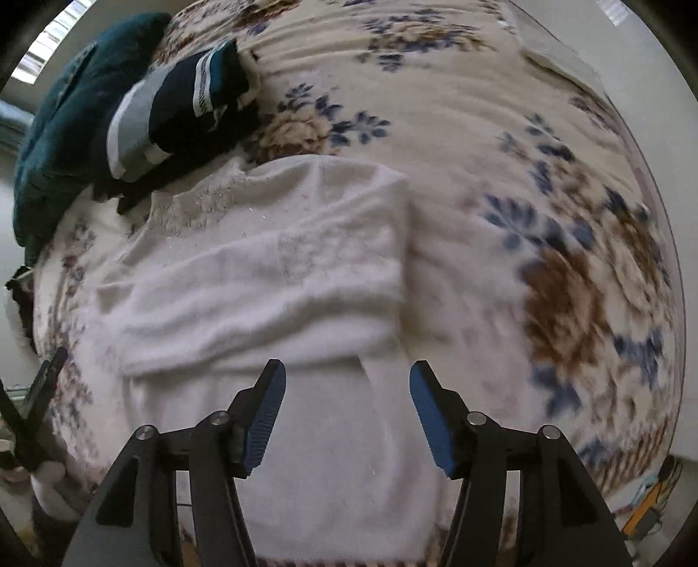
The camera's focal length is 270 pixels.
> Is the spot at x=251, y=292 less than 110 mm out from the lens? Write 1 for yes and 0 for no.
0
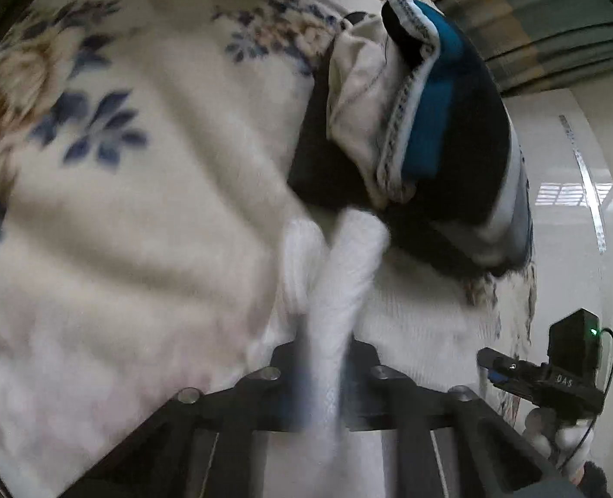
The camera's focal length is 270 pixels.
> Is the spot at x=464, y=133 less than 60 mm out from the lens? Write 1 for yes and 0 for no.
0
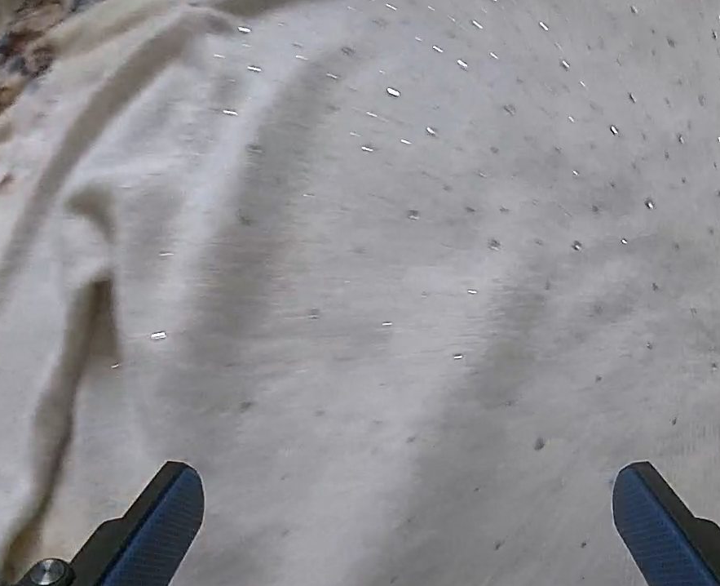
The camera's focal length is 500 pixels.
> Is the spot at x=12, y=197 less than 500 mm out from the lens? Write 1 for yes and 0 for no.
1
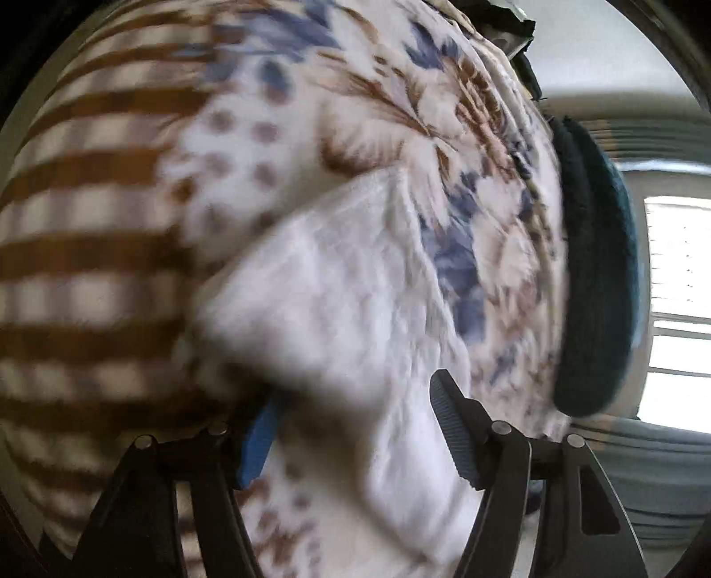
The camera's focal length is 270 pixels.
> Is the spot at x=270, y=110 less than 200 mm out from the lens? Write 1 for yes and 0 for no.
1
